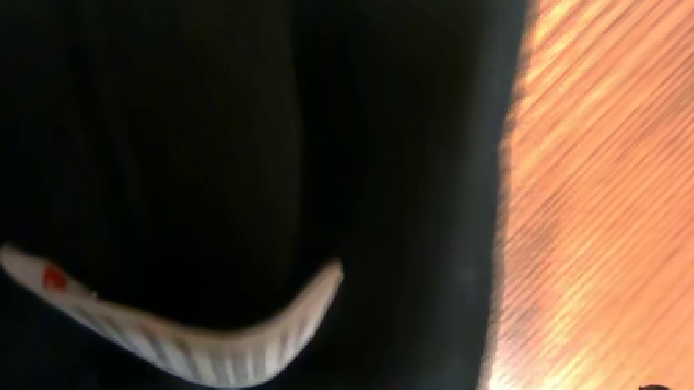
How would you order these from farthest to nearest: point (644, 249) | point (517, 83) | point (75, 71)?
point (644, 249)
point (517, 83)
point (75, 71)

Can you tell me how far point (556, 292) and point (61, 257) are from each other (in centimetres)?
11.6

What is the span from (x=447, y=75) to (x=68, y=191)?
7.4 centimetres

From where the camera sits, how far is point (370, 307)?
0.12 meters

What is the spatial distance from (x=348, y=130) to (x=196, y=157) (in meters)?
0.03

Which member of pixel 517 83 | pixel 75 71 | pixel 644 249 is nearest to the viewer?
pixel 75 71

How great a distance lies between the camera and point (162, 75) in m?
0.09

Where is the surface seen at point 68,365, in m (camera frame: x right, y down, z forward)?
(-0.054, 0.033, 0.102)

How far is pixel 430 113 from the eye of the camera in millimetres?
106

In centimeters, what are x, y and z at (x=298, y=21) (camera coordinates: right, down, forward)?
(-0.9, -3.2, 9.6)

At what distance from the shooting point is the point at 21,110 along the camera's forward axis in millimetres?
90

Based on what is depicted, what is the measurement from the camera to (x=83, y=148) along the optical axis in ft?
0.31

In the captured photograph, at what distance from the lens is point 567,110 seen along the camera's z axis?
118 mm

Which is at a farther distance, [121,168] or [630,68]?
[630,68]

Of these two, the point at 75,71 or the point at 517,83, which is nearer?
the point at 75,71

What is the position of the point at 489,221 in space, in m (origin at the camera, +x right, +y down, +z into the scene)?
(0.034, 0.006, 0.118)

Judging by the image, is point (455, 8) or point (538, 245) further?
point (538, 245)

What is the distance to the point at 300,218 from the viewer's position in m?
0.11

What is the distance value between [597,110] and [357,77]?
0.06 m

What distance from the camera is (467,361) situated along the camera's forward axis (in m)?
0.13

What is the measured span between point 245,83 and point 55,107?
0.03 meters

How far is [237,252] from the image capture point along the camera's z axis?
10.5cm

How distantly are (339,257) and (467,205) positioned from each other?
0.103 feet
